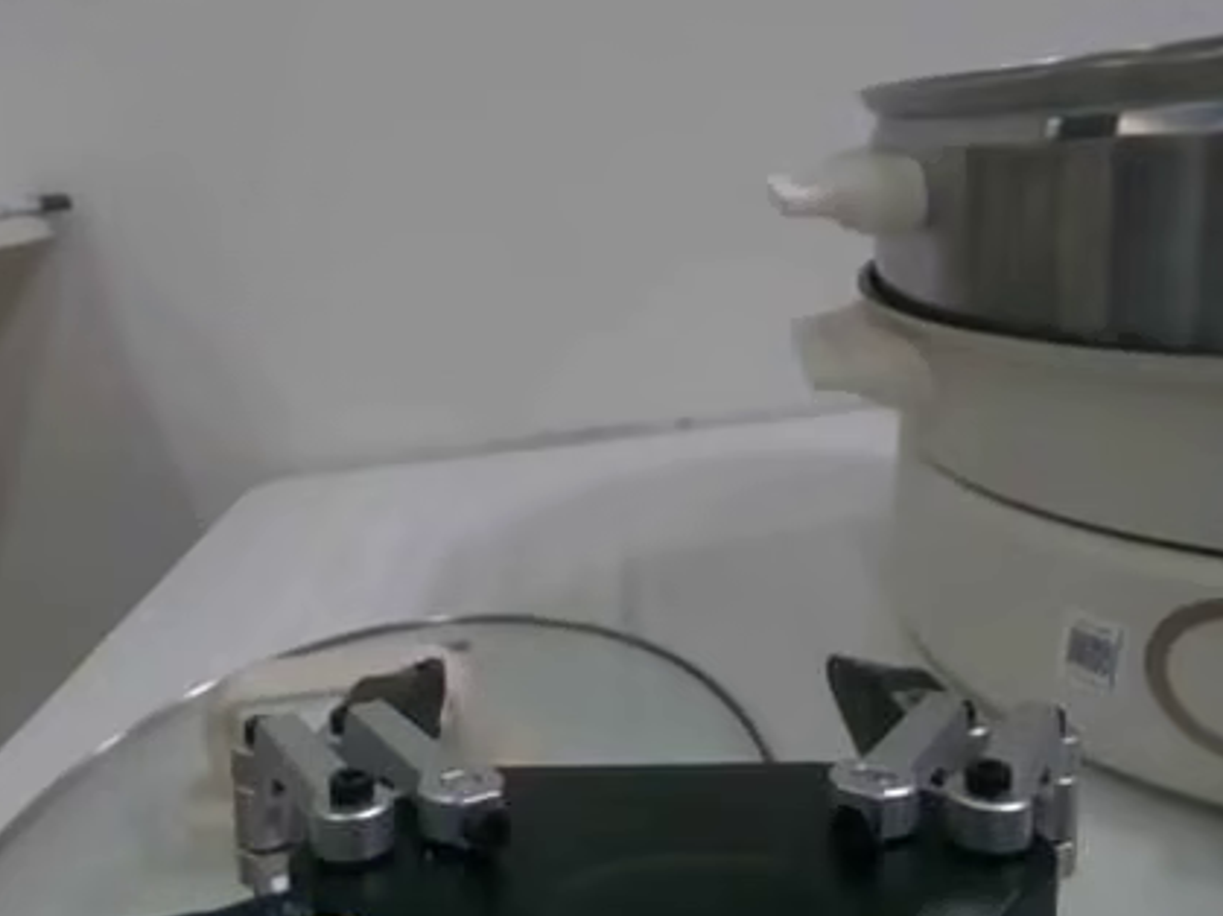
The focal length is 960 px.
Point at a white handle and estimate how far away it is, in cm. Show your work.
Position in the image: (862, 188)
Opposite edges: (769, 192), (926, 192)
Apparent span = 926 − 769 = 157 px
Actual span ≈ 5.1 cm
Distance = focal length × actual span ÷ apparent span = 960 × 5.1 ÷ 157 = 31.2 cm
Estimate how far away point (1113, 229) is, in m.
0.248
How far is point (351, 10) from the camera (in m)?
0.606
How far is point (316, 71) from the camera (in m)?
0.619
